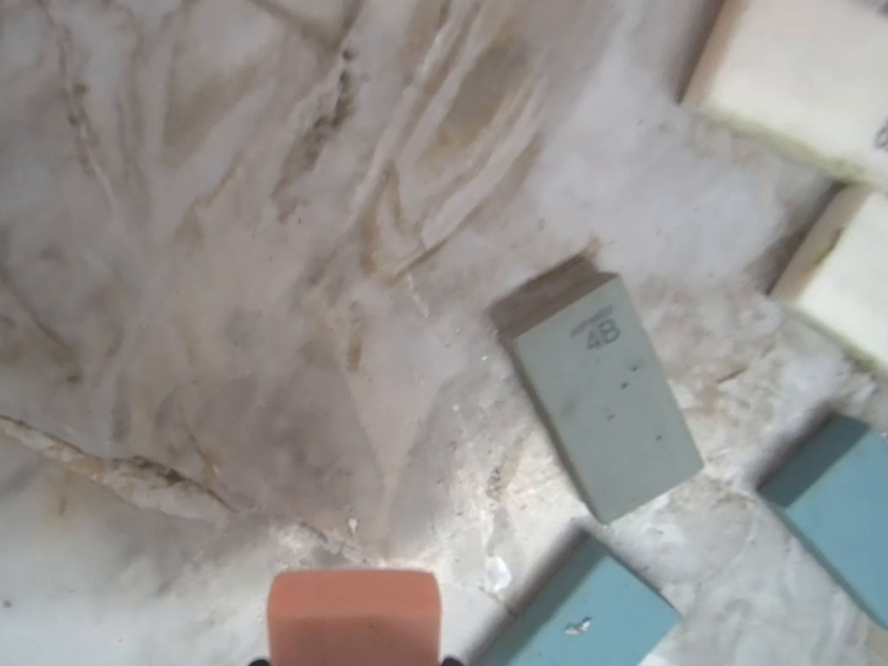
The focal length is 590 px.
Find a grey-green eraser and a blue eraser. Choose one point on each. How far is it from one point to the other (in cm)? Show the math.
Grey-green eraser: pixel (586, 361), depth ≈ 11.7 cm
Blue eraser: pixel (846, 494), depth ≈ 12.4 cm
Offset in the image plane ≈ 6.4 cm
Depth offset = 12.4 - 11.7 = 0.7 cm
Total distance = √(offset in the image plane² + depth offset²) = √(6.4² + 0.7²) = 6.4 cm
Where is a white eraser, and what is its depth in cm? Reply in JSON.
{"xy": [817, 75], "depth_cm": 10.6}
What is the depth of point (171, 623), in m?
0.14
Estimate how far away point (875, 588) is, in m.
0.13
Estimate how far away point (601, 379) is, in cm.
11.8
